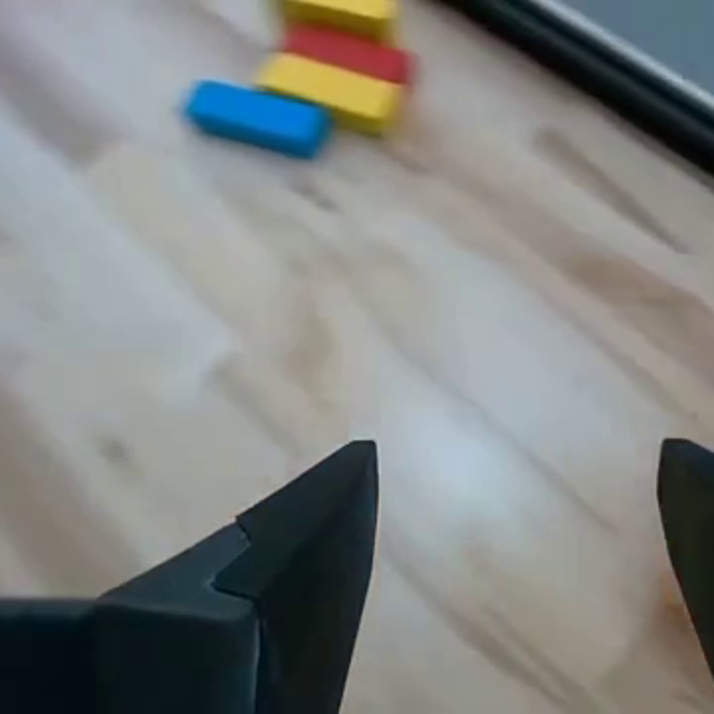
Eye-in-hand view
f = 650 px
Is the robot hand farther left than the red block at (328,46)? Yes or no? no
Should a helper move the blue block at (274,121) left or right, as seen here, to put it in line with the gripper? right
